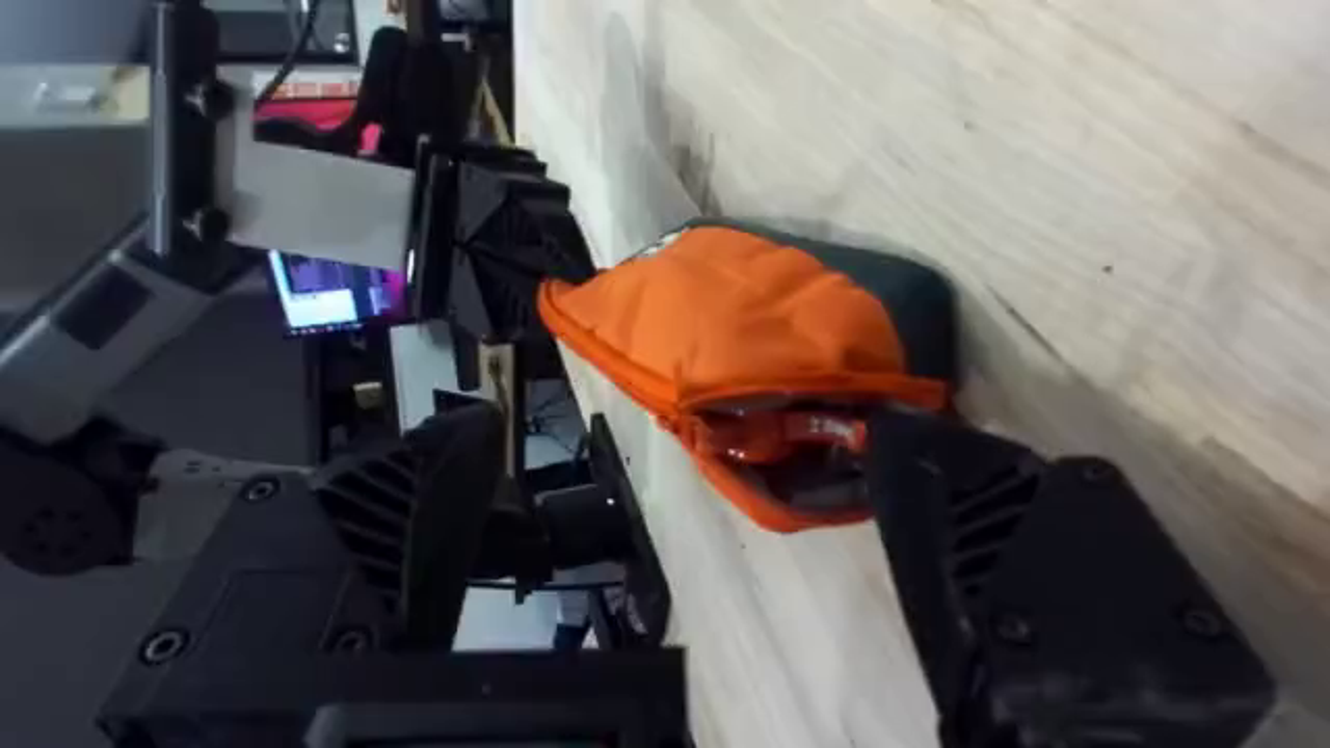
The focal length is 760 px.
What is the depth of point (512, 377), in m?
1.79
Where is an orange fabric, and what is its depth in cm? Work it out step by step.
Location: (717, 321)
Edge pixels: (666, 427), (819, 264)
Span in the image = sqrt((819 - 666)^2 + (427 - 264)^2) = 224 px
Actual span ≈ 7.1 cm
Distance = focal length * actual span / span in the image = 760 * 7.1 / 224 = 24.1 cm
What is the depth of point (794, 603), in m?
0.36
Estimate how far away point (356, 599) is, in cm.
11.5
